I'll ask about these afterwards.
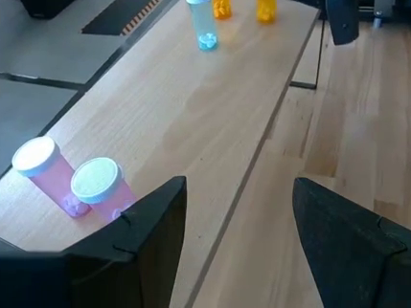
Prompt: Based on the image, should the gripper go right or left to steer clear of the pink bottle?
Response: right

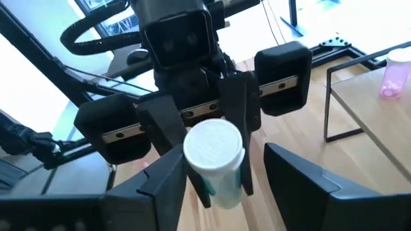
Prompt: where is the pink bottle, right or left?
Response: right

